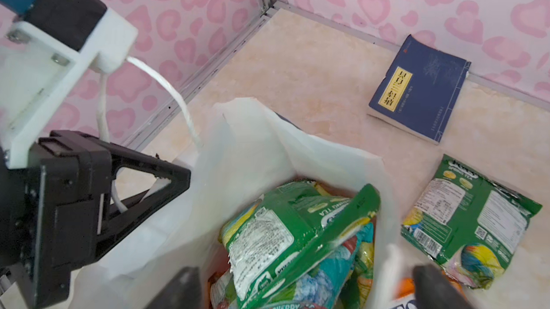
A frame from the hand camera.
How far must I translate sideways so my jaws align with the green packet in mm? 226 mm to the right
How far should I advance the hand so its fingertips are level with the green packet in mm? approximately 233 mm
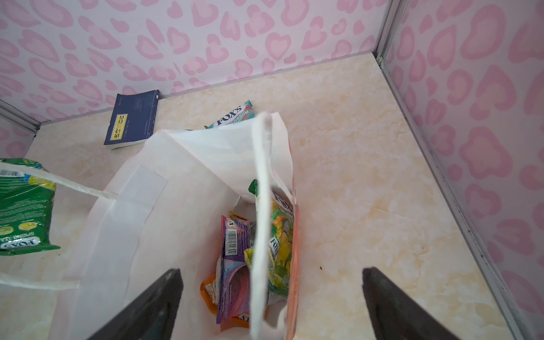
How far must I translate sideways so my jaws align with the yellow-green packet at (280, 235) in mm? 16 mm to the right
How far should I advance the hand so its fingertips are level with the purple packet at (235, 244) in mm? approximately 149 mm
